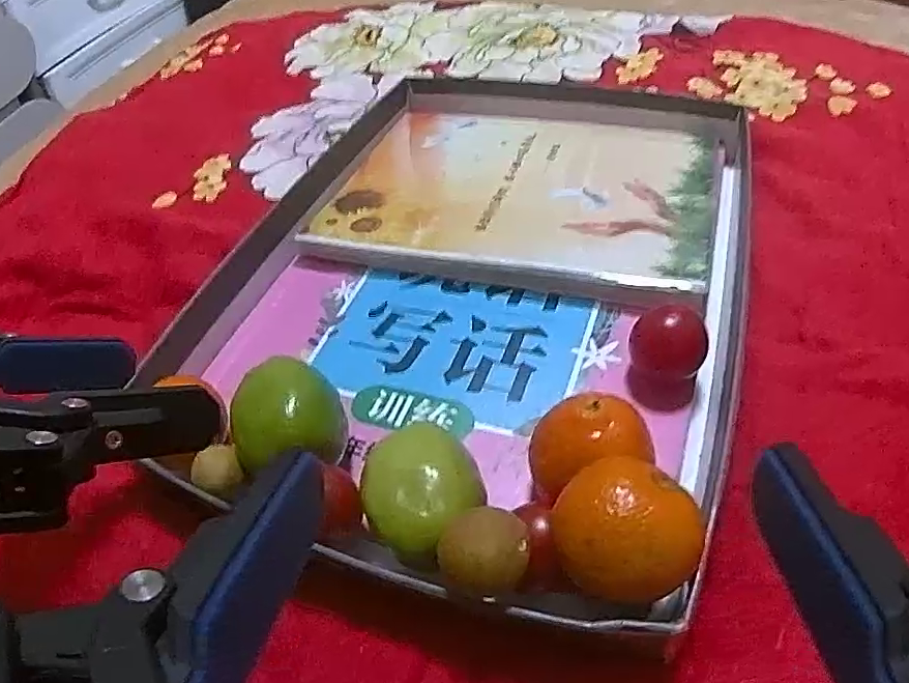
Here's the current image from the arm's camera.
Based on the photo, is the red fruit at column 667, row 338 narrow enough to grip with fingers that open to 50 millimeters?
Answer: yes
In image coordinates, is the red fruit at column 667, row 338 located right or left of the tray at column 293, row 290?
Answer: right
